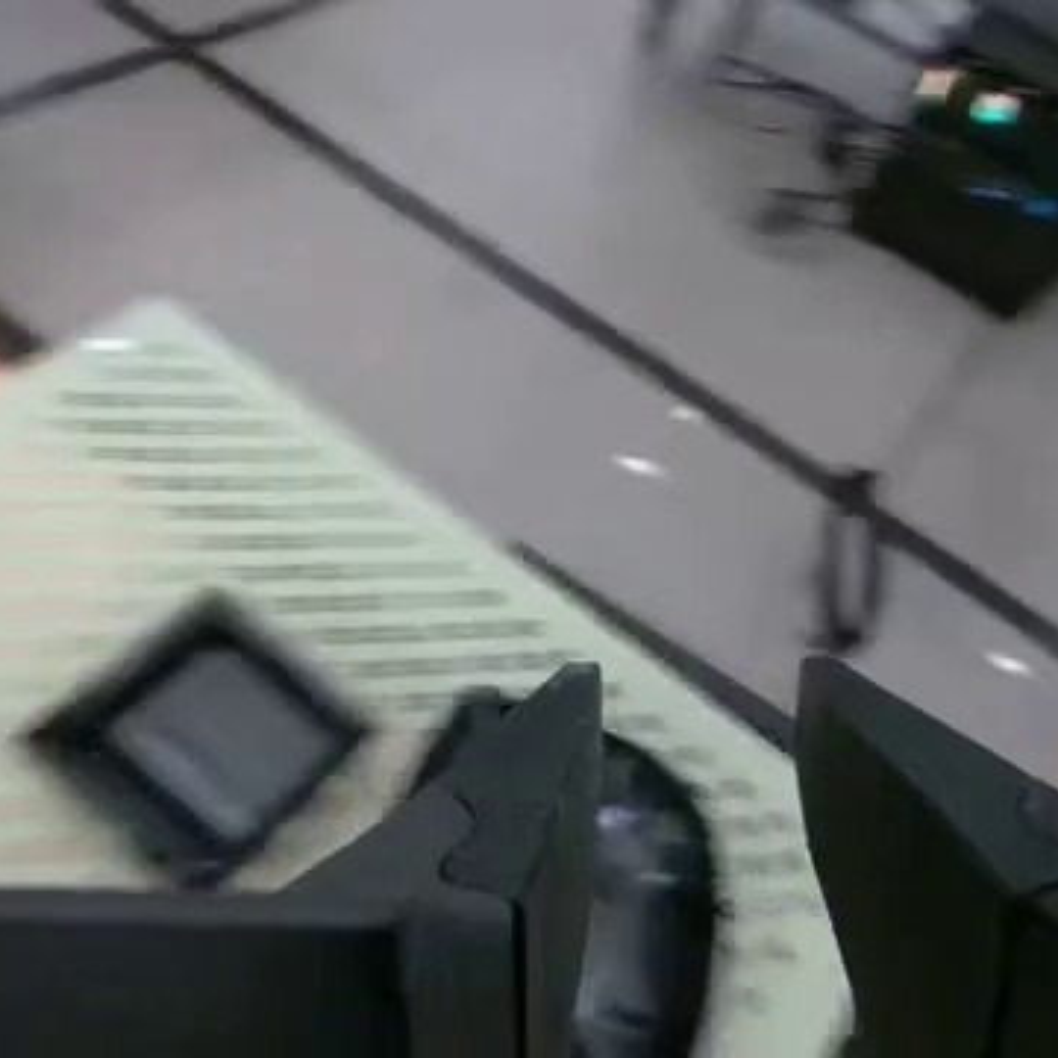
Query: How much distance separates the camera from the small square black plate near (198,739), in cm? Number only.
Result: 24.1
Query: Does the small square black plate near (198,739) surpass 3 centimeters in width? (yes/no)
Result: Yes.
